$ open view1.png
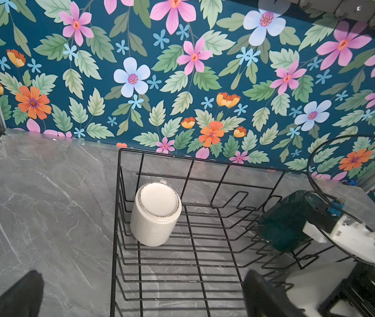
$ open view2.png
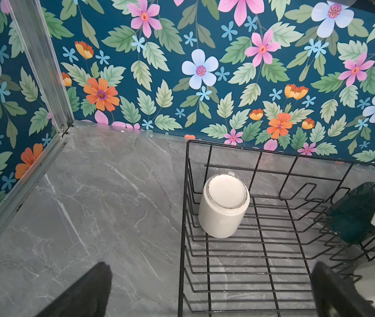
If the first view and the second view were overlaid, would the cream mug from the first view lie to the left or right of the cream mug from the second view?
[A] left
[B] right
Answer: A
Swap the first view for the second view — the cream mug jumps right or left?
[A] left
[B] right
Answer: B
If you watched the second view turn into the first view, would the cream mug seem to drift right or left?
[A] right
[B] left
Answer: B
